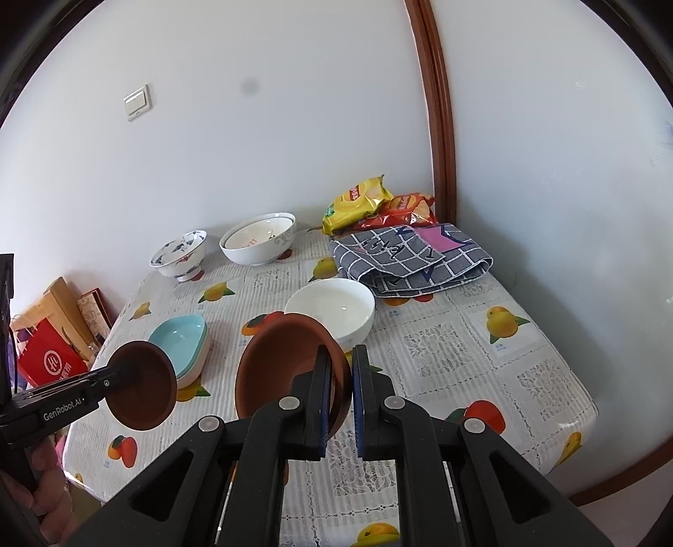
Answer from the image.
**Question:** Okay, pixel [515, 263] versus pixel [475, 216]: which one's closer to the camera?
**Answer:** pixel [515, 263]

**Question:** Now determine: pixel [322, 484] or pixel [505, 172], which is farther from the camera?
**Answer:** pixel [505, 172]

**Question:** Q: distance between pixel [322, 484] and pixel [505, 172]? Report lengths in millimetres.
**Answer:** 641 mm

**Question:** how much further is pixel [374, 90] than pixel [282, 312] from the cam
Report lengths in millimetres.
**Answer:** 102 mm

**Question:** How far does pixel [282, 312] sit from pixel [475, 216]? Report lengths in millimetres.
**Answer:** 553 mm

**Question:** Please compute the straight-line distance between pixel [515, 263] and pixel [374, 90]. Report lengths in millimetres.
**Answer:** 571 mm

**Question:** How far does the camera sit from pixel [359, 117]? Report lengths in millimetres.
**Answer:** 589 mm

